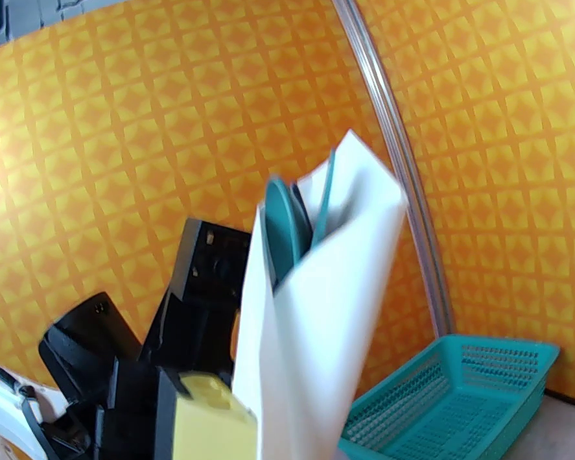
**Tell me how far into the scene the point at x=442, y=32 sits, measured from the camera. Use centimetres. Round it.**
Looks like 66 cm.

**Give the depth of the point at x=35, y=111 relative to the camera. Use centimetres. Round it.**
65 cm or so.

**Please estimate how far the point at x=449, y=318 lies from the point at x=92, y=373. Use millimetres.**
~811 mm

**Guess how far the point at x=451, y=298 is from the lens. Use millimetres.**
877 mm, roughly.

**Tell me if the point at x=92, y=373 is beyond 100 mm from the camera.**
yes

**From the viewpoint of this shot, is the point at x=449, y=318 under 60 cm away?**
no

